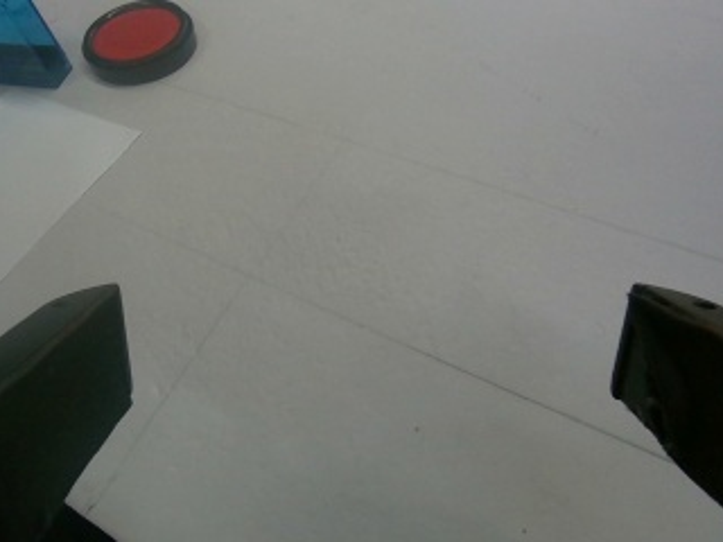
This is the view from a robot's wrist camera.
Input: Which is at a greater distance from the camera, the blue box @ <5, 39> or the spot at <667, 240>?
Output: blue box @ <5, 39>
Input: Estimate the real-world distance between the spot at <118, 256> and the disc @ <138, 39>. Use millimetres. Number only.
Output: 152
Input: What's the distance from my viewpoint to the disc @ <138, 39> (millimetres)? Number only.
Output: 287
